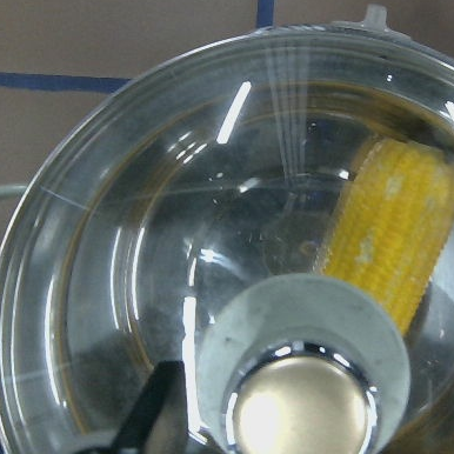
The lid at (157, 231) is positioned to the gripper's left.
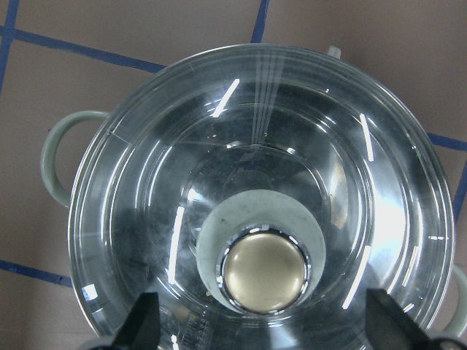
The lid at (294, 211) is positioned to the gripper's right.
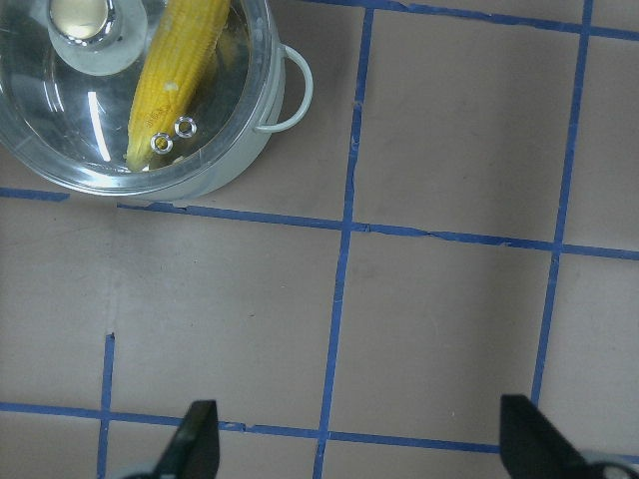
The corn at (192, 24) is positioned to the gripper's left.
